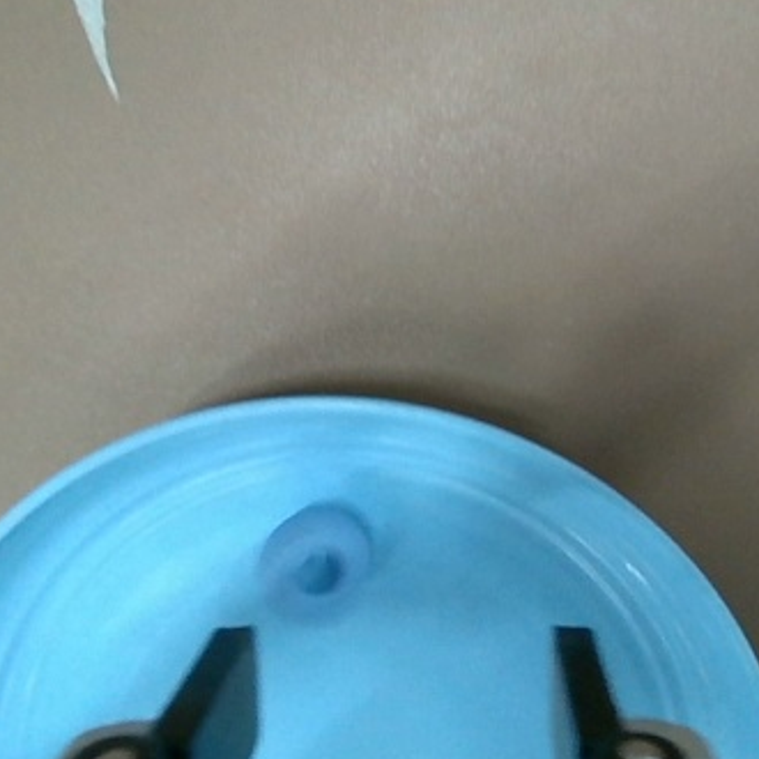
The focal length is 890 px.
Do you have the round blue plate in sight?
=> yes
